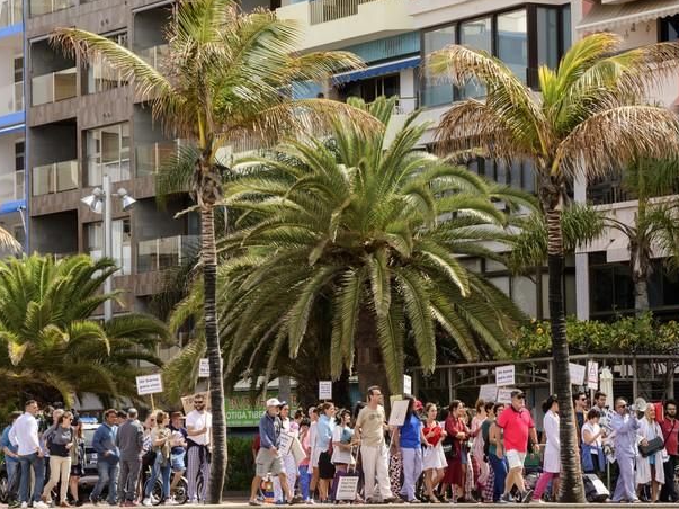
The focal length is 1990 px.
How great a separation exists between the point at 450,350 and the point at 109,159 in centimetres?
2373

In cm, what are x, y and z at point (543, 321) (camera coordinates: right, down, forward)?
(418, 137, 4078)

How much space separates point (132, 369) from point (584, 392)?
15.4 meters

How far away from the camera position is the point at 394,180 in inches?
1535

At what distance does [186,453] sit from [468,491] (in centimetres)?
501

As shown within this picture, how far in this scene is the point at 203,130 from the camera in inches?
1184

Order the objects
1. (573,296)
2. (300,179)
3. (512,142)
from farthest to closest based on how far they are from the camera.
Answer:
(573,296), (300,179), (512,142)

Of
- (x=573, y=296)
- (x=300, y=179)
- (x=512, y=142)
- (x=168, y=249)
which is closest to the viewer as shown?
(x=512, y=142)

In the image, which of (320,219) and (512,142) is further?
(320,219)

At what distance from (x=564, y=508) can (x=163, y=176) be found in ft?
78.0

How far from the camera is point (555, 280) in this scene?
28714 millimetres

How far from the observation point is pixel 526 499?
29.3 m

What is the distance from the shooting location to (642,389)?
3668 cm

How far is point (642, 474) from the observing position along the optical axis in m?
31.0

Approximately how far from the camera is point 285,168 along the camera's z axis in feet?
129

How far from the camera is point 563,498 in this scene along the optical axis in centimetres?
2795

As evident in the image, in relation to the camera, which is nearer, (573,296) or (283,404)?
(283,404)

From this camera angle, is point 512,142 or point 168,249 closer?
point 512,142

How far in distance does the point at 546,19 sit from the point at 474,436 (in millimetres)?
18151

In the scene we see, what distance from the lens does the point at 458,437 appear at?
102 feet

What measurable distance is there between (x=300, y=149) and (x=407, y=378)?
6.22 metres

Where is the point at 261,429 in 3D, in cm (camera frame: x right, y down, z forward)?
(-116, 262, 2970)

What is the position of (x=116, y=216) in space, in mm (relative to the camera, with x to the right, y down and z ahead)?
(-6940, -1174, 61916)
